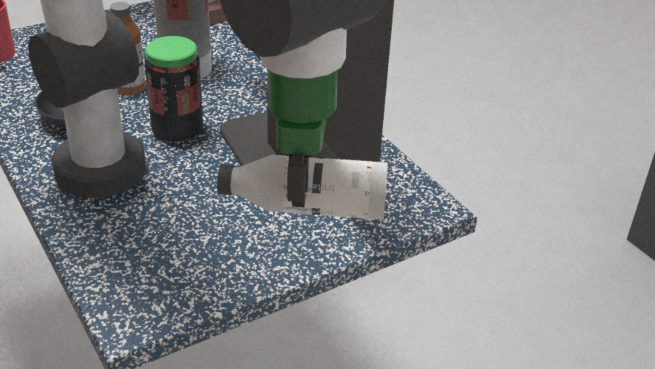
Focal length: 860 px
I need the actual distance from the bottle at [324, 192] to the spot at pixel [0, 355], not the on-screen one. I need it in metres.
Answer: 1.33 metres.
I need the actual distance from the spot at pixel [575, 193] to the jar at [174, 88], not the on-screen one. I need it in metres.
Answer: 1.51 metres.
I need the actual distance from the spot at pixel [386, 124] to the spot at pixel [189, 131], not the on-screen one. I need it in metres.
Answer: 1.44 metres.
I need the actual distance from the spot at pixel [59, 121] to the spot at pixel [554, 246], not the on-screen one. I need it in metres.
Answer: 1.40 metres.
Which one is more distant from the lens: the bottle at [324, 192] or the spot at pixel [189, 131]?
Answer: The spot at pixel [189, 131].
